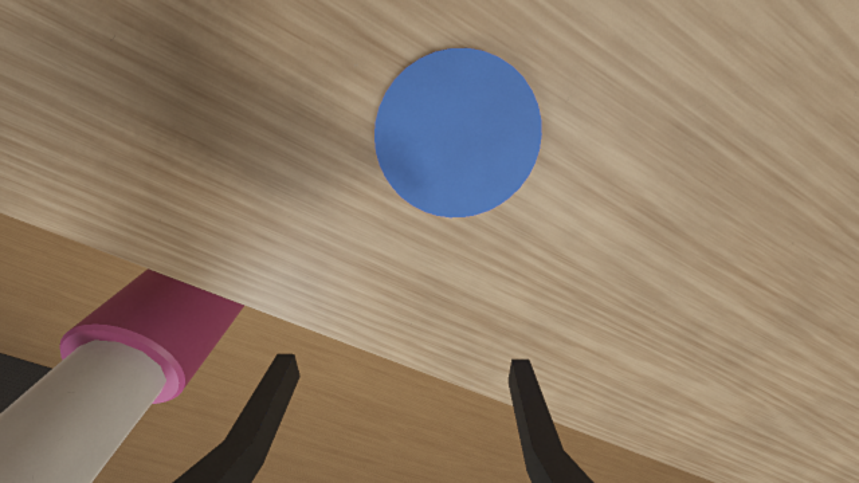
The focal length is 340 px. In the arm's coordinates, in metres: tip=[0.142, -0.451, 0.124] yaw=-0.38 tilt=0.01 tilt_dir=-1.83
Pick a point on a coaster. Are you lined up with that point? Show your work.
Coaster: pixel (458, 133)
Spot straight below the gripper: (418, 218)
Error right in the image ≈ 0.022 m
Error up in the image ≈ 0.053 m
Image right, in the arm's axes = (cos(yaw), sin(yaw)) = (cos(-0.38), sin(-0.38)) = (0.929, -0.371)
Image up, in the arm's axes = (-sin(yaw), cos(yaw)) = (0.371, 0.929)
Move = error right × image right + error up × image up = 0.022 × (0.929, -0.371) + 0.053 × (0.371, 0.929) = (0.040, 0.041) m
Goal = tip + move = (0.142, -0.451) + (0.040, 0.041) = (0.182, -0.410) m
Length of the move = √(0.040² + 0.041²) = 0.057 m
Lined up (within 0.02 m)? 0.057 ≥ 0.02, so no
